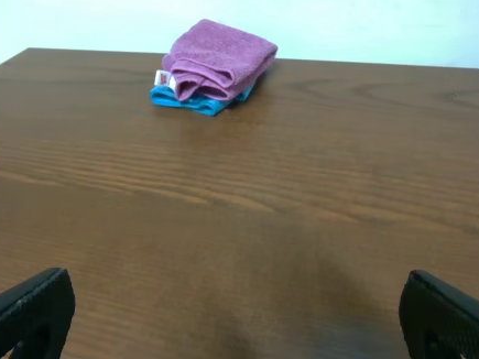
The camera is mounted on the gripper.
The gap from the gripper tips to the blue cloth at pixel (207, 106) is around 15 inches.
